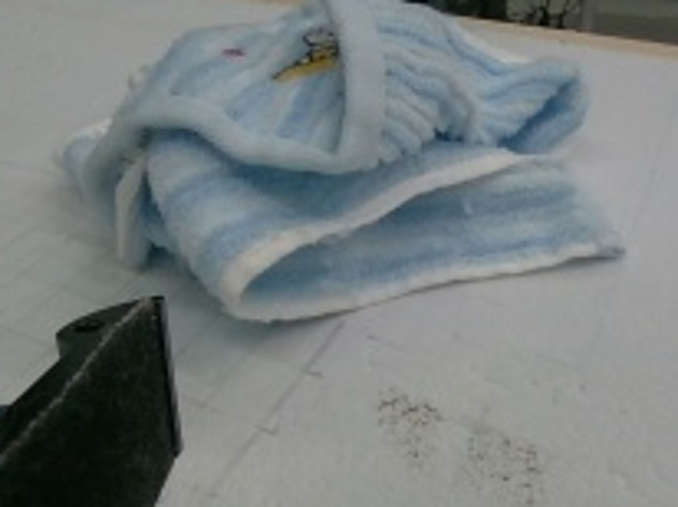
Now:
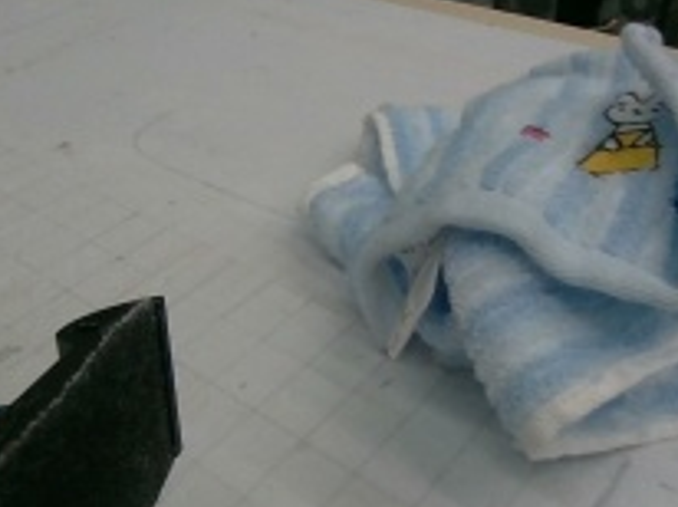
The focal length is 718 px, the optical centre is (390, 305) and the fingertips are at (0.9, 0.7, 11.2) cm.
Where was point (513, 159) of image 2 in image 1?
[204, 72]
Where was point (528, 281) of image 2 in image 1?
[217, 168]
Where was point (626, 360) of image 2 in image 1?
[310, 225]
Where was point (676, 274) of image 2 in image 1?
[335, 144]
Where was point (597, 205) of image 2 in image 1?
[275, 101]
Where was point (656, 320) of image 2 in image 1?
[344, 196]
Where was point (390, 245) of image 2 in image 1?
[104, 156]
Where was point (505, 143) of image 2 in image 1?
[199, 61]
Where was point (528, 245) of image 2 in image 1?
[207, 133]
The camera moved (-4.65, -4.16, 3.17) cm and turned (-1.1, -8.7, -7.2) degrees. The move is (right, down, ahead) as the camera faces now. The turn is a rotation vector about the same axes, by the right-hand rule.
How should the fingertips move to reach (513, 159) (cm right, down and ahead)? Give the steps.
Match in image 1: (204, 72)
Lens distortion: small
With the camera's turn undone = (204, 72) rotated by (1.1, 8.7, 7.2) degrees = (346, 48)
Disparity in x = 346 - 513 = -167 px
Pixels from centre = 346 - 390 = -44 px
Depth = (focal length * move right - pixels from centre * move ahead) / disparity = (718 * (-4.65) - (-44) * 3.17) / (-167) = (-3338.7 - (-139.48)) / (-167) = -3199.22 / (-167) = 19.2 cm
Right of the camera = (x - centre x) * depth / focal length = (513 - 390) * 19.2 / 718 = 3.3 cm
Down from the camera = (y - centre y) * depth / focal length = (159 - 305) * 19.2 / 718 = -3.9 cm
Offset = (right, down, depth) - fingertips = (3.3, -3.9, 19.2) - (0.9, 0.7, 11.2) = (2.4, -4.6, 8.0) cm
Between the fingers? no
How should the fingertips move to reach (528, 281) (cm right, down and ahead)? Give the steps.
Match in image 1: (217, 168)
Lens distortion: small
With the camera's turn undone = (217, 168) rotated by (1.1, 8.7, 7.2) degrees = (347, 143)
Disparity in x = 347 - 528 = -181 px
Pixels from centre = 347 - 390 = -43 px
Depth = (focal length * move right - pixels from centre * move ahead) / disparity = (718 * (-4.65) - (-43) * 3.17) / (-181) = (-3338.7 - (-136.31)) / (-181) = -3202.39 / (-181) = 17.7 cm
Right of the camera = (x - centre x) * depth / focal length = (528 - 390) * 17.7 / 718 = 3.4 cm
Down from the camera = (y - centre y) * depth / focal length = (281 - 305) * 17.7 / 718 = -0.6 cm
Offset = (right, down, depth) - fingertips = (3.4, -0.6, 17.7) - (0.9, 0.7, 11.2) = (2.5, -1.3, 6.5) cm
Between the fingers? no
